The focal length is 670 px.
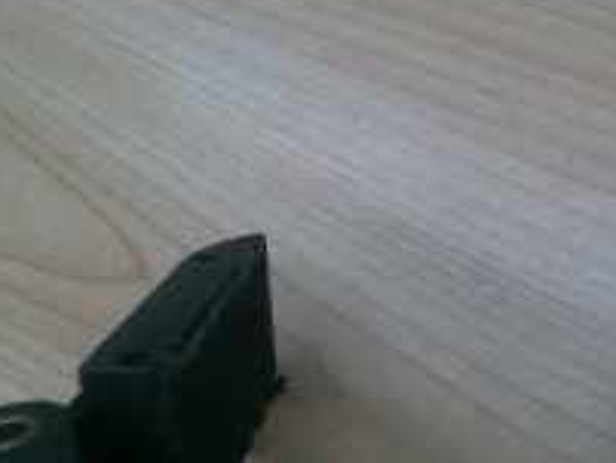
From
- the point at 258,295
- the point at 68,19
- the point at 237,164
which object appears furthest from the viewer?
the point at 68,19

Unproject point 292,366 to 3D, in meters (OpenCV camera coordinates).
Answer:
(-0.002, 0.021, 0.108)

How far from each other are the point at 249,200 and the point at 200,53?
4.0cm

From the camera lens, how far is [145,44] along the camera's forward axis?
0.149 metres

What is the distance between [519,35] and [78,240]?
9.5cm

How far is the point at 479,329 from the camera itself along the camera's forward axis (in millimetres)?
105

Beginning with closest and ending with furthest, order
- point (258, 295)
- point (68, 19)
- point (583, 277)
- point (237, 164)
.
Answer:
point (258, 295) < point (583, 277) < point (237, 164) < point (68, 19)

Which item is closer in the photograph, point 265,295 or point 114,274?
point 265,295

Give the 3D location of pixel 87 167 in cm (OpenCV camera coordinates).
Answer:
(-4.0, -1.2, 13.5)

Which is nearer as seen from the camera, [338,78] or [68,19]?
[338,78]

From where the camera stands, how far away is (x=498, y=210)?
0.378 ft

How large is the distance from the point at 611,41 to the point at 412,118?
47mm

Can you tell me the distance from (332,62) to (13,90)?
0.064 m

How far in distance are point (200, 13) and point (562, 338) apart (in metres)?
0.104

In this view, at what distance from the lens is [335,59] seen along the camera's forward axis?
0.457 feet

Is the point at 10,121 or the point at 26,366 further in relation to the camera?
the point at 10,121

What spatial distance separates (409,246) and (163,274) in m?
0.042

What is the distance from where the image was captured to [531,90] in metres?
0.128

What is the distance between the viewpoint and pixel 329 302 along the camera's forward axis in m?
0.112

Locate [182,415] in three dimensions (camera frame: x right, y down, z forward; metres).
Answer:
(-0.011, 0.017, 0.065)

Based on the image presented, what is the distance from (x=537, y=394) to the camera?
0.322 feet

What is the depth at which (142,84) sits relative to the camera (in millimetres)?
144

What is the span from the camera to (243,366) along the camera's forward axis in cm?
7.9
